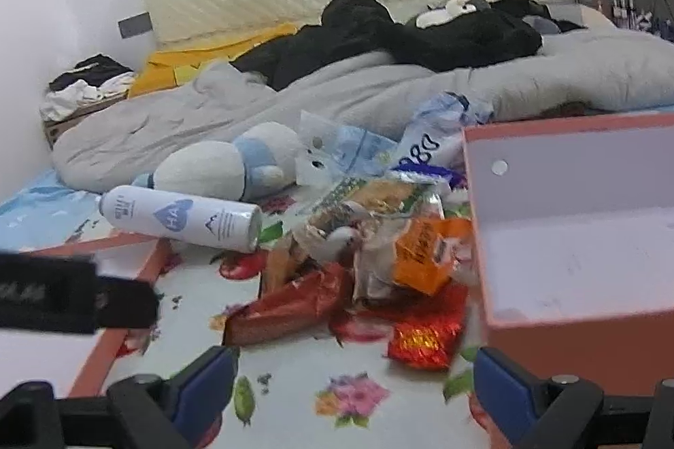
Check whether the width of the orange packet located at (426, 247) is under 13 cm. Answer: yep
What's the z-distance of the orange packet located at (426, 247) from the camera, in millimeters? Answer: 443 mm
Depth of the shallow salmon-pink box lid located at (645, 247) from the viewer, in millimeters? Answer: 467 mm
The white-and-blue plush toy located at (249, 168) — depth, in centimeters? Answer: 68.2 cm
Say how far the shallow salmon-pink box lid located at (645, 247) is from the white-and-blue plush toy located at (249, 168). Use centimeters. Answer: 50.9 cm
